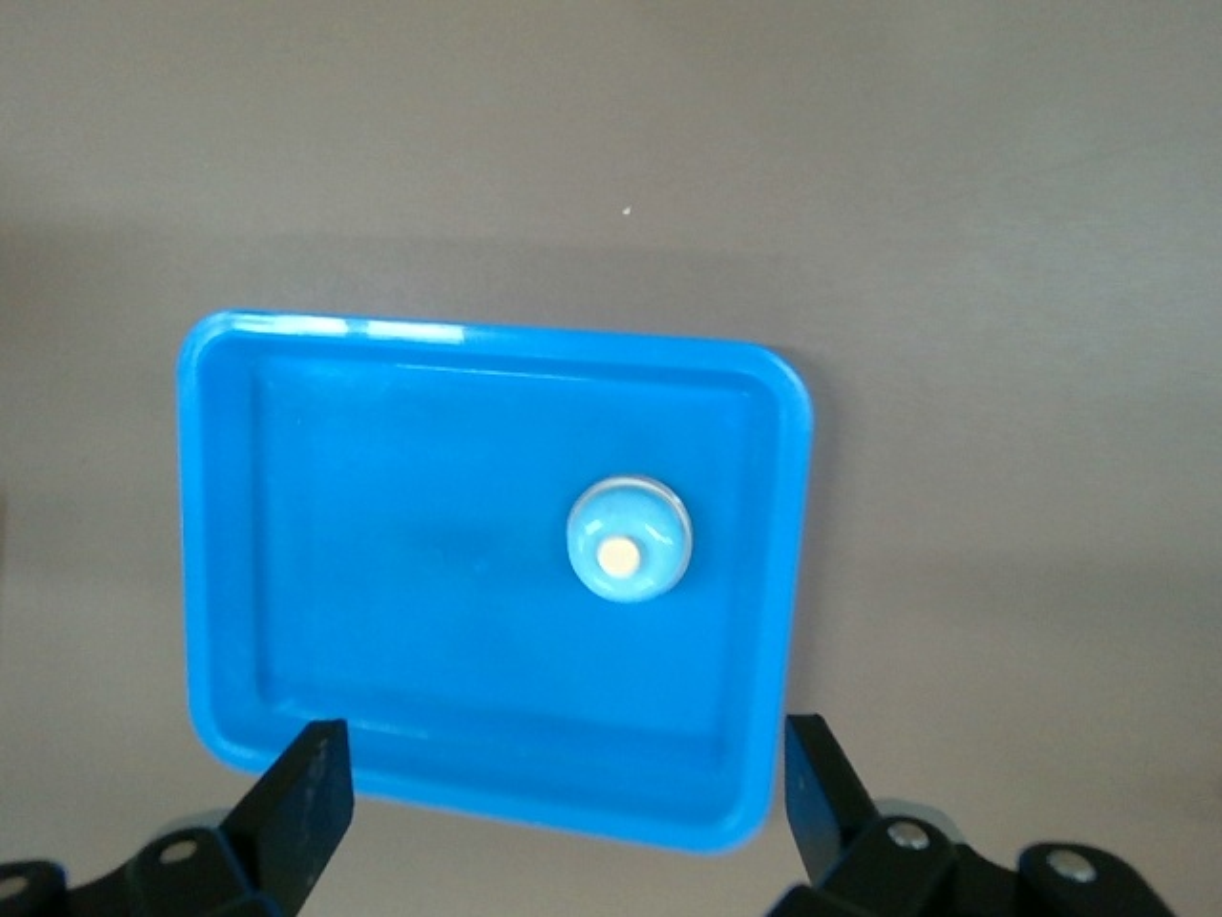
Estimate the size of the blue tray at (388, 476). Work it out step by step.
True size: about 32.8 cm
Edges: (183, 535), (790, 605)
Size in pixels = sqrt((790 - 183)^2 + (605 - 535)^2) = 611 px
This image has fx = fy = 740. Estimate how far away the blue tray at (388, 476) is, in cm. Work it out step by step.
Distance from the camera = focal length * true size / size in pixels = 740 * 32.8 / 611 = 39.7 cm
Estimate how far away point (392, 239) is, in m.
0.392
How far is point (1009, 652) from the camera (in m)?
0.371
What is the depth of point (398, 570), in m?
0.421
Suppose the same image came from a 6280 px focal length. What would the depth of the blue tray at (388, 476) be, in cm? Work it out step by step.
Distance from the camera = focal length * true size / size in pixels = 6280 * 32.8 / 611 = 337.1 cm
